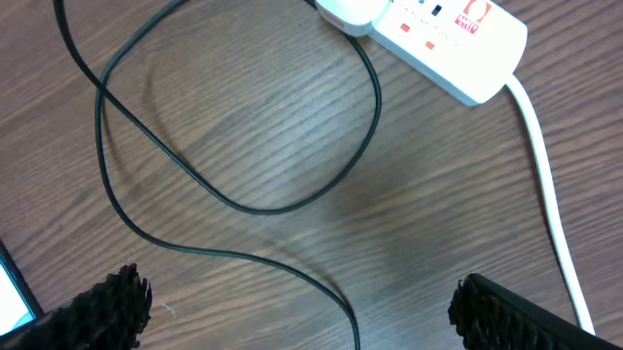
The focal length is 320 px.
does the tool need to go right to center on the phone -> no
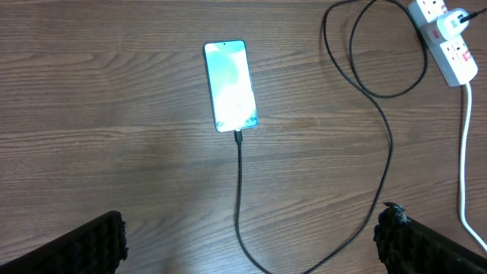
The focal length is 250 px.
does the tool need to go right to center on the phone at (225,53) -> no
